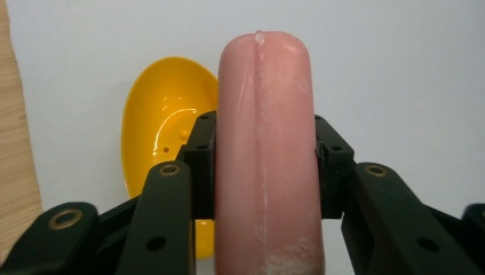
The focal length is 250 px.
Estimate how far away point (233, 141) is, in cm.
7.9
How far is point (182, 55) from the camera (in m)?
0.239
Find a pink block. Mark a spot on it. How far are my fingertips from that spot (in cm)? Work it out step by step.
Where the fingertips would meet: at (253, 126), depth ≈ 10.8 cm
Pink block: at (268, 221), depth ≈ 7.0 cm
Forward = object depth - fingertip depth = 7.0 - 10.8 = -3.8 cm
Right of the fingertips ≈ 0.3 cm
Down from the fingertips ≈ 2.8 cm
Straight-line distance = √(forward² + right² + down²) = √((-3.8)² + 0.3² + 2.8²) = 4.7 cm
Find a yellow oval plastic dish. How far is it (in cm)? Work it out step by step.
Location: (172, 95)
Edges: (122, 160), (199, 65)
Size in the image = √((199 - 122)² + (160 - 65)²) = 122 px
Real size ≈ 8.0 cm
Depth = focal length × real size / size in the image = 250 × 8.0 / 122 = 16.4 cm
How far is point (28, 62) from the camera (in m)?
0.220
